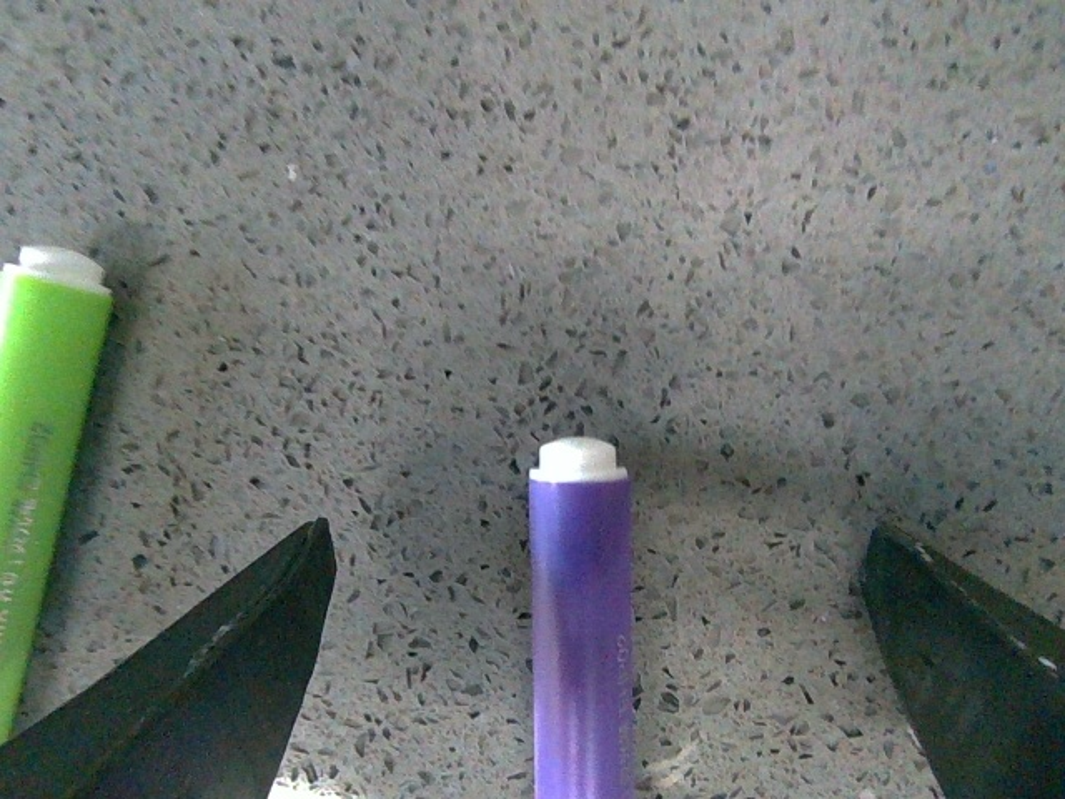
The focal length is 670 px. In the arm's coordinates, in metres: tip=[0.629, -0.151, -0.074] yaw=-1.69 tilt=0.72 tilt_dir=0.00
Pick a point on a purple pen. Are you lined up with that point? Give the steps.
Purple pen: at (578, 486)
Going straight down, the gripper lands at: (590, 549)
Gap right in the image: about -0.001 m
Gap up in the image: about 0.009 m
Image right, in the arm's axes = (cos(yaw), sin(yaw)) = (cos(-1.69), sin(-1.69)) = (-0.119, -0.993)
Image up, in the arm's axes = (-sin(yaw), cos(yaw)) = (0.993, -0.119)
Move = gap right * image right + gap up * image up = -0.001 * (-0.119, -0.993) + 0.009 * (0.993, -0.119) = (0.009, 0.000) m
New position = tip + move = (0.629, -0.151) + (0.009, 0.000) = (0.638, -0.151) m
Length of the move = sqrt(0.009^2 + 0.000^2) = 0.009 m
Lined up (within 0.02 m)? 0.009 < 0.02, so yes
